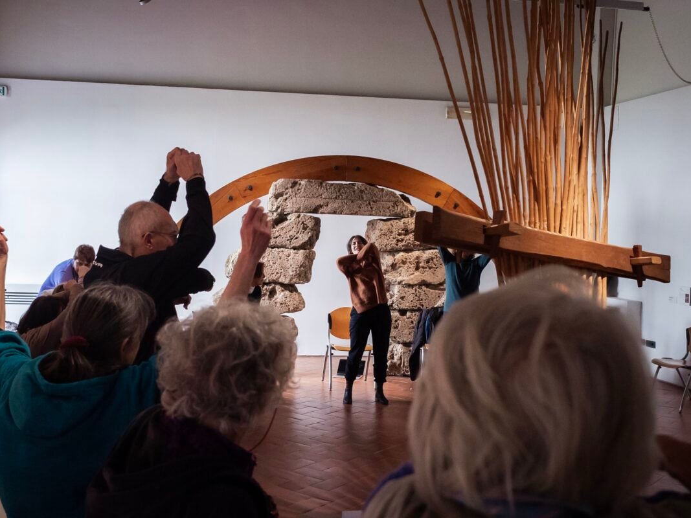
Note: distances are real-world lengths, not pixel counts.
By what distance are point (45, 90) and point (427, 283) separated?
5.32 m

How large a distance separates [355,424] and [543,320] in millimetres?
5301

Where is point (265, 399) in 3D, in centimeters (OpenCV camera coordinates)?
(-14, 25, 125)

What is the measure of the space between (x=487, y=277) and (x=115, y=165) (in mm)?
5282

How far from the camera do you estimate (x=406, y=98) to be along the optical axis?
31.5ft

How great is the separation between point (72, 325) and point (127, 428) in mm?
509

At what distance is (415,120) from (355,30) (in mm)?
1425

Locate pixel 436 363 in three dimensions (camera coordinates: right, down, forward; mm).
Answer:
(92, 106, 717)

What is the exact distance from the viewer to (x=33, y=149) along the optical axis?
8.83 meters

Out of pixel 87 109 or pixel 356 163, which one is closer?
pixel 356 163

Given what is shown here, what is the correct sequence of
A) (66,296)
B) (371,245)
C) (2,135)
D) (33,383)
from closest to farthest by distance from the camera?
(33,383)
(66,296)
(371,245)
(2,135)

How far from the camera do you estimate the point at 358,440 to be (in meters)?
5.34

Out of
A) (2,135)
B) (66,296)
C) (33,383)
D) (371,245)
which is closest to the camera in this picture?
(33,383)

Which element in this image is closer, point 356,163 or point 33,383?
point 33,383

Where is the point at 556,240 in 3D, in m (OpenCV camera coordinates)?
(0.47, -0.04, 1.56)

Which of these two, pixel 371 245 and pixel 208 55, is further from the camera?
pixel 208 55

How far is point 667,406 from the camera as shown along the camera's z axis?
6.84 meters

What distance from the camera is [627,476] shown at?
0.69 m

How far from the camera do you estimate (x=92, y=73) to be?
8.98 meters

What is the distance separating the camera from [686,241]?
7628 millimetres

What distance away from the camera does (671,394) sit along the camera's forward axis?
24.7ft

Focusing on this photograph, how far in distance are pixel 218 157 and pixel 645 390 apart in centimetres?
880

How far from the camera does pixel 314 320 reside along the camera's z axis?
31.2 ft
